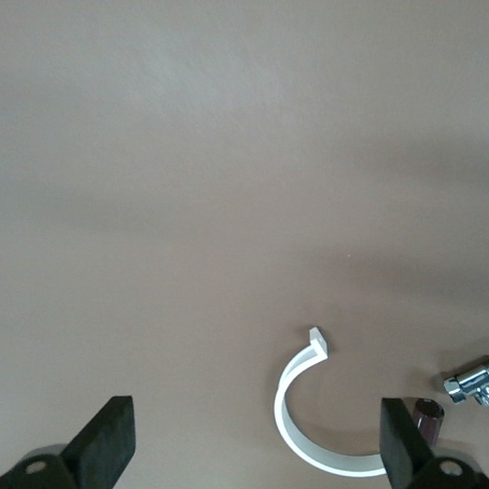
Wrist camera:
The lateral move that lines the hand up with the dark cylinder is 15.7 centimetres right.
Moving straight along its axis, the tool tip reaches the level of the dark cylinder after 24.7 centimetres.
